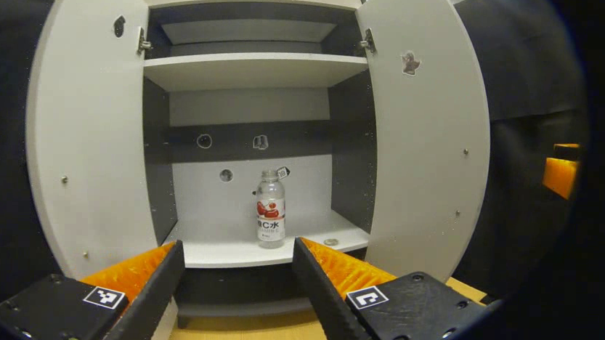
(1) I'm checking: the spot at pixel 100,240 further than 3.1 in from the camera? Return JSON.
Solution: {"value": true}
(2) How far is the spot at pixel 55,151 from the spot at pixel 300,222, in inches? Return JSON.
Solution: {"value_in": 24.2}
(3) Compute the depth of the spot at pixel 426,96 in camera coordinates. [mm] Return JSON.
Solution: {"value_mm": 327}
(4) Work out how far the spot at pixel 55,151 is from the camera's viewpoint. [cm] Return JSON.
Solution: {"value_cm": 10.8}
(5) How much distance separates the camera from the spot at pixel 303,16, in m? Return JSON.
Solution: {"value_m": 0.442}
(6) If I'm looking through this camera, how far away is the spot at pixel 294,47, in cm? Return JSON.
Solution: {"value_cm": 62.5}
